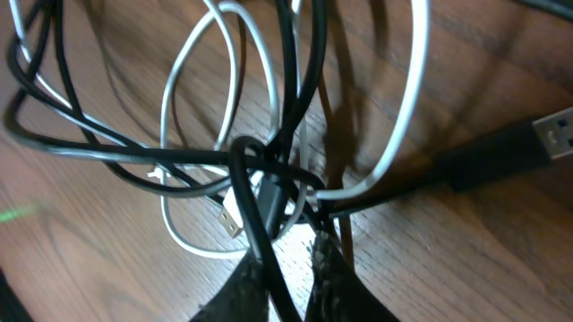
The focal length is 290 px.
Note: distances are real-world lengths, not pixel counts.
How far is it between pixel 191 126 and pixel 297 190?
7.8 cm

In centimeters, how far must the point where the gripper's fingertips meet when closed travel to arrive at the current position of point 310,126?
5.8

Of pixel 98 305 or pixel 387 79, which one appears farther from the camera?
pixel 98 305

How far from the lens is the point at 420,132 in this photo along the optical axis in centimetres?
10.4

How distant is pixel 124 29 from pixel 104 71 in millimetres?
32

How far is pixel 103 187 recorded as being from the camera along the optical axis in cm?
20.5

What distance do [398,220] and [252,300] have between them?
0.243 feet

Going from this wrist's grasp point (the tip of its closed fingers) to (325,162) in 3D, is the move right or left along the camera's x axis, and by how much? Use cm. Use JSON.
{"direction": "right", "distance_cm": 1.8}

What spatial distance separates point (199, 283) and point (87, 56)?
16.0 cm

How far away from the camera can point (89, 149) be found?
0.088 m

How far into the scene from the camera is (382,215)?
0.117 m

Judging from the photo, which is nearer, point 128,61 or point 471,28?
point 471,28

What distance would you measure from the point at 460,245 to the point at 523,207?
0.078 feet

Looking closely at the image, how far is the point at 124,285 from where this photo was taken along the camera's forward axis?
0.719 feet

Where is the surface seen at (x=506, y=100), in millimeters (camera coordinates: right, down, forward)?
(70, -19, 91)

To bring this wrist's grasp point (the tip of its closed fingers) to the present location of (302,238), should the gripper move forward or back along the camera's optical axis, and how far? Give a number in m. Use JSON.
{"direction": "forward", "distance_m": 0.042}

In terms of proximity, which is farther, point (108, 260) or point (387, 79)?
point (108, 260)

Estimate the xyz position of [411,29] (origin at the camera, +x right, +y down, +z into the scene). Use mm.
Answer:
(44, -45, 99)

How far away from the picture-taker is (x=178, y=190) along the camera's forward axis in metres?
0.115

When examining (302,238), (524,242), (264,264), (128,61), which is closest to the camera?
(264,264)

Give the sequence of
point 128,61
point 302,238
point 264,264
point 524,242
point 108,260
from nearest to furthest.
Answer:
1. point 264,264
2. point 524,242
3. point 302,238
4. point 128,61
5. point 108,260

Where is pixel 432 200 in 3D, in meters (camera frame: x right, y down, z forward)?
(0.055, 0.015, 0.107)

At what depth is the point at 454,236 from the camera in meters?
0.106

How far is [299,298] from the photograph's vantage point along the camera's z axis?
144 mm

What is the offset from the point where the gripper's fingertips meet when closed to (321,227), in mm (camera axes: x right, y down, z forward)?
(16, -6, 27)

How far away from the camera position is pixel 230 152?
0.272 feet
